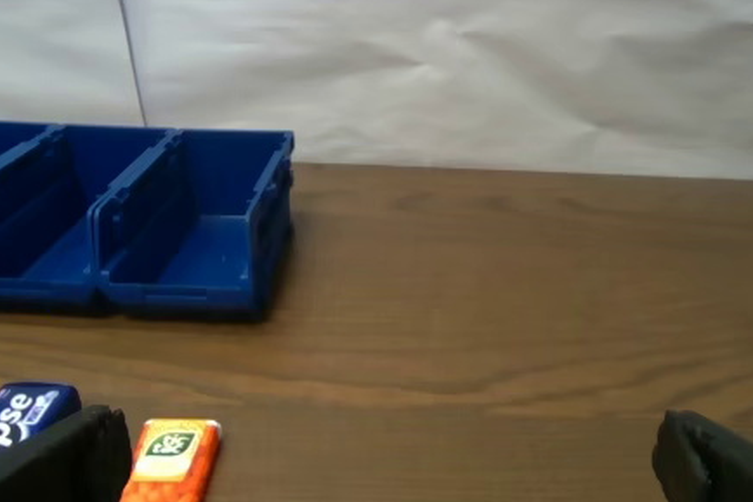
Query: If a hook dragged the blue pack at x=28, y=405 horizontally until it reached the nearer side edge of the picture, would it move left or right?
[A] left
[B] right
Result: A
Query: If the image were mistakenly rotated 180 degrees, which side of centre would the blue pack land on, left or right?
[A] left
[B] right
Result: B
